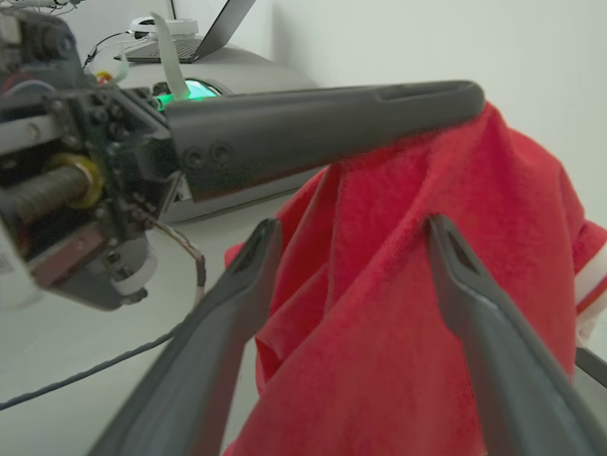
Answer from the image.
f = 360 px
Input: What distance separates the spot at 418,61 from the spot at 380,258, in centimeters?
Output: Roughly 75.5 cm.
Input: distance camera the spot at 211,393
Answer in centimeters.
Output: Roughly 6.5 cm.
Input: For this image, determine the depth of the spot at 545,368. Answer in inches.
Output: Roughly 2.3 in.
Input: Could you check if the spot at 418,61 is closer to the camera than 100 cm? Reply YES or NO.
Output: YES.
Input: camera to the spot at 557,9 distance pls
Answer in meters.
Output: Roughly 0.468 m.
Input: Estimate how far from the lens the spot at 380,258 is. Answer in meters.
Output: Roughly 0.108 m.
